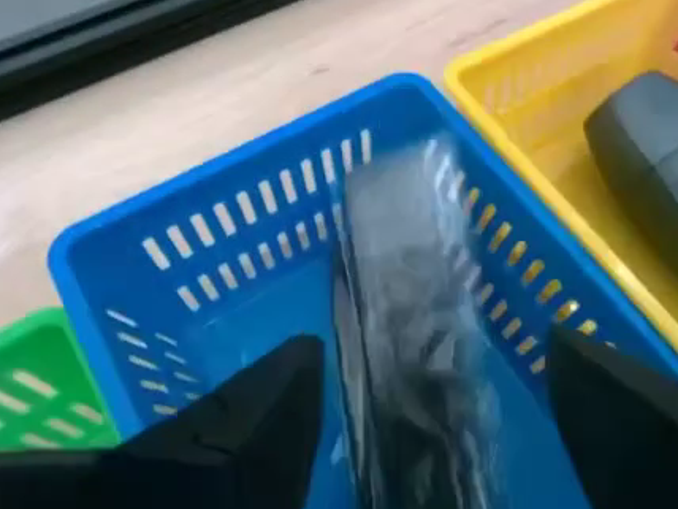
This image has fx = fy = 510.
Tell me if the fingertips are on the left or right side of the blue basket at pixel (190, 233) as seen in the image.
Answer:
right
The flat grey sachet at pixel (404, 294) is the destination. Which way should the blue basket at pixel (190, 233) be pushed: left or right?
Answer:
right
